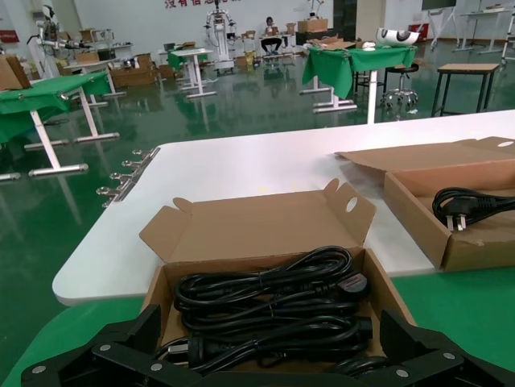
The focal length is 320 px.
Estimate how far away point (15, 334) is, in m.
1.300
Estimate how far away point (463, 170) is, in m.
0.489
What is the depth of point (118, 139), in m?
3.490
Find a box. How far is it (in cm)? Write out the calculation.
Location: (315, 24)
Edge pixels: (298, 26), (327, 25)
Size in pixels = sqrt((327 - 298)^2 + (26 - 25)^2) = 29 px
Physical size ≈ 38.9 cm
Depth = focal length * physical size / size in pixels = 320 * 38.9 / 29 = 429.2 cm
